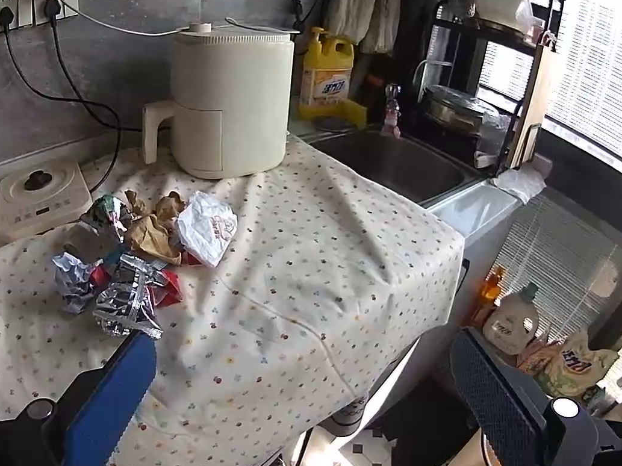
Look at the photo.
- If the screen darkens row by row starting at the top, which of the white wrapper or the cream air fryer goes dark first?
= the cream air fryer
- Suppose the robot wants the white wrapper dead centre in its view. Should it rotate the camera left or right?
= left
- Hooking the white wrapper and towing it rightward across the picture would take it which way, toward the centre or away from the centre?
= toward the centre
